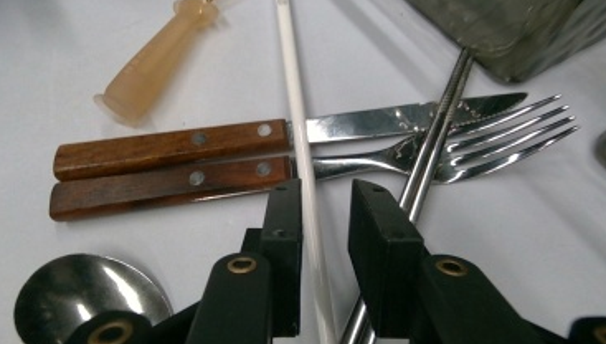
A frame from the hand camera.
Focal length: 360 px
[request] Distance of the metal spoon near x=89, y=301 from the lens?
[reply] about 0.116m
[request] What's the distance from my viewpoint to the wooden-handled knife near x=170, y=148?
[reply] about 0.144m
[request] Along the viewing direction, how far away is the white chopstick near x=296, y=139?
[reply] about 0.149m
[request] Let me know the depth of the spot at pixel x=159, y=88.
[reply] about 0.168m
[request] Which one is closer up, the spot at pixel x=446, y=237 or the spot at pixel x=33, y=47?
[reply] the spot at pixel x=446, y=237
